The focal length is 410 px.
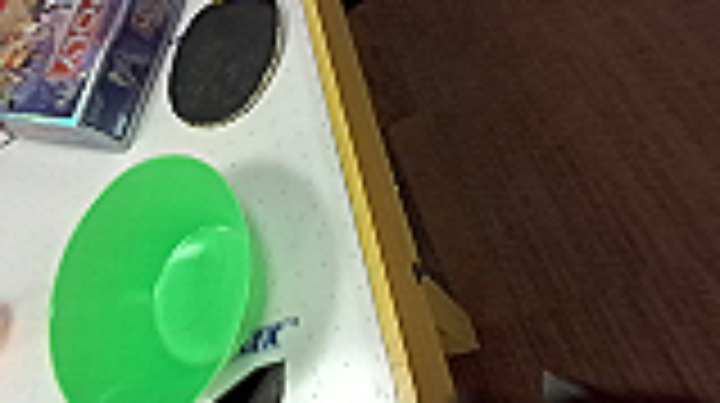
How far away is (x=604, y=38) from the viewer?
1.035 metres

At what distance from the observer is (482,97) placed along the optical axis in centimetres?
112.6

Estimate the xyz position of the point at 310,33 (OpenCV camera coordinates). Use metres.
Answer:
(-0.046, -0.155, 0.379)

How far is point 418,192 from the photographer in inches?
44.23

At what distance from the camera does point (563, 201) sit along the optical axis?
97.0 cm

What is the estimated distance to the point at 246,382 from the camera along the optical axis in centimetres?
10.9

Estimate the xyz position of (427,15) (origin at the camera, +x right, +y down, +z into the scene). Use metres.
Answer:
(0.209, -0.574, 1.269)

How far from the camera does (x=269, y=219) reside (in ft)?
1.183

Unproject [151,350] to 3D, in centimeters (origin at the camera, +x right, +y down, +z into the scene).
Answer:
(-18.5, 13.3, 35.9)

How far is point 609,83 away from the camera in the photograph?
1.001 metres

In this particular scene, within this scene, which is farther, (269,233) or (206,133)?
(206,133)

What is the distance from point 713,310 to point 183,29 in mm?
1045

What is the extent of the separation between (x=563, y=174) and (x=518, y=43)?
0.397m

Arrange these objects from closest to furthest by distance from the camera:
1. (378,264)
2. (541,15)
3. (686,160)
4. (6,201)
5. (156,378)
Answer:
(378,264)
(156,378)
(6,201)
(686,160)
(541,15)

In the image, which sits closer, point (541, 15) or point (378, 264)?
point (378, 264)

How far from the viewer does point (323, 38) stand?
0.371 metres

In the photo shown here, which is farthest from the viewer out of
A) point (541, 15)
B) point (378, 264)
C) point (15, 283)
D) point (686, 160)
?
point (541, 15)

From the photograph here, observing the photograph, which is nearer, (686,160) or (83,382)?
(83,382)

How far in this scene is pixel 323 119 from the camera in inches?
14.50

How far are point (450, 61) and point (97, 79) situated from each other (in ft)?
3.210

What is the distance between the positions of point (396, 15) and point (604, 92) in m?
0.661

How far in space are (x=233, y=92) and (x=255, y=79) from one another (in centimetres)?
3.0

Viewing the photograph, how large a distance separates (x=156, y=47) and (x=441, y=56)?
910 millimetres
